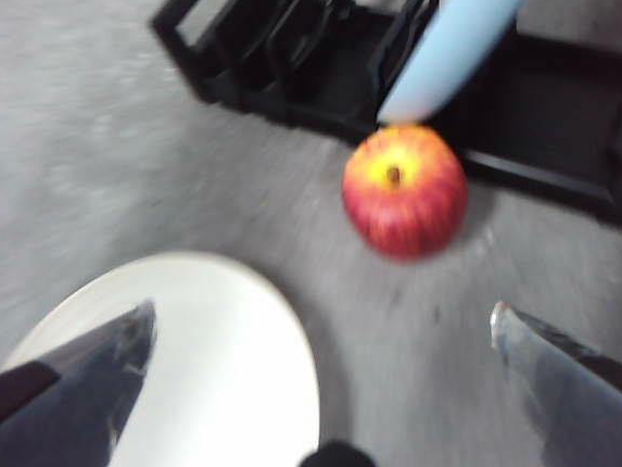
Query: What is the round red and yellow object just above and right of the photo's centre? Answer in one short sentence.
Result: It is an apple.
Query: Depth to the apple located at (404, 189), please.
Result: 24.7 centimetres
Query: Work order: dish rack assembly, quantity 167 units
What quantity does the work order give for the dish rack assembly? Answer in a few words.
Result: 167 units
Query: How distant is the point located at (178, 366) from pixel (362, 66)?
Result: 24.7 centimetres
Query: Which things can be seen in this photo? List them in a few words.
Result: Apple, white plate, black rack, light blue object, gripper fingers
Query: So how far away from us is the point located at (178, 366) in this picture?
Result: 30.3 centimetres
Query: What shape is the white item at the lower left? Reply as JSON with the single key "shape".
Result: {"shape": "round"}
